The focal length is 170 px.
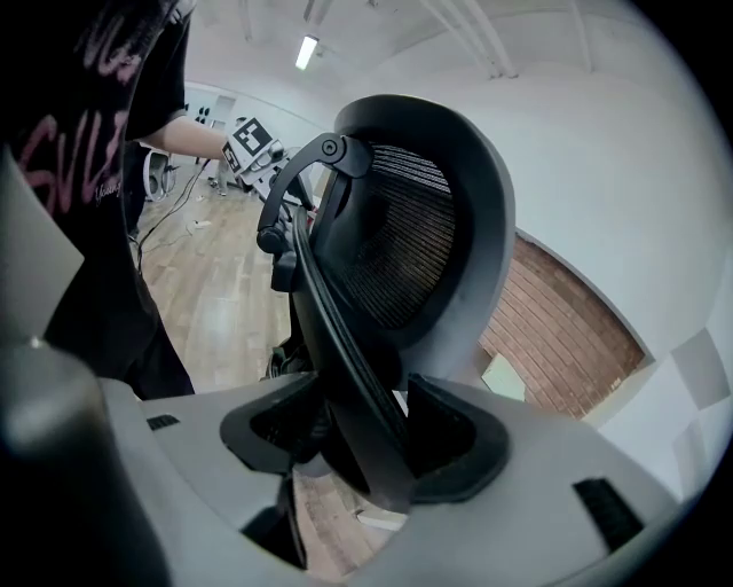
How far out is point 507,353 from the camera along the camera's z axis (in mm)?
845

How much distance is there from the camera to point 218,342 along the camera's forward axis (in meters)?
0.889

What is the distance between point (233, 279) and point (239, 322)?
516 mm

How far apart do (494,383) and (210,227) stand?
3055 millimetres

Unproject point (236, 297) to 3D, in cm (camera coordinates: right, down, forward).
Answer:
(-106.9, 5.5, 122.9)

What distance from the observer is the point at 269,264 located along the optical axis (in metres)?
1.791

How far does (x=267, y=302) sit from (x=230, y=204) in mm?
2513

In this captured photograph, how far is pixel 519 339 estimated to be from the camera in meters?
0.807

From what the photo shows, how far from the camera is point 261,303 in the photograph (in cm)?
133.4

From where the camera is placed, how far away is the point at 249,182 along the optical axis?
266 mm

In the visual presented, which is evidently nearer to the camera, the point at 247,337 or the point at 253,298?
the point at 247,337

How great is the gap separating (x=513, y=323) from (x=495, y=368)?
1.066ft

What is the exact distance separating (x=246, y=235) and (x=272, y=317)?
4.736 feet

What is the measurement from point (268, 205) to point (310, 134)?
4775mm

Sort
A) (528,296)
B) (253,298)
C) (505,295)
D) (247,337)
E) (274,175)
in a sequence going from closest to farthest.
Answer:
(274,175) < (528,296) < (505,295) < (247,337) < (253,298)

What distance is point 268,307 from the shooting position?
134.1 cm

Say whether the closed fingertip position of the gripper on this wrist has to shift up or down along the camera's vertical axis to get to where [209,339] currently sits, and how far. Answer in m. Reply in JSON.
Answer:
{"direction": "down", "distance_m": 0.261}

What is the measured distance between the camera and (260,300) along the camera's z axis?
52.87 inches

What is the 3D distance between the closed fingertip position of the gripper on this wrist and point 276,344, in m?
1.245

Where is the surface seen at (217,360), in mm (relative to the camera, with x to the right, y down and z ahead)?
(-898, 418, 807)

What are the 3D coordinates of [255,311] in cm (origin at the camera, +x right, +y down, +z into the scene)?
(-88.4, 16.3, 124.3)

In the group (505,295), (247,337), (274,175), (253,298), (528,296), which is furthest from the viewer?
(253,298)

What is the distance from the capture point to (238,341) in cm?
98.4

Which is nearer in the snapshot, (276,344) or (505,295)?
(505,295)

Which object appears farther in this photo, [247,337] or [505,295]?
[247,337]

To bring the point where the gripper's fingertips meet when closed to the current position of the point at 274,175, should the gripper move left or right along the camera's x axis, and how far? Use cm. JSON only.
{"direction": "left", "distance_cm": 17.5}

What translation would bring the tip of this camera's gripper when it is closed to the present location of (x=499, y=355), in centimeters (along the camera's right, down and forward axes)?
(79.8, 33.4, 74.2)
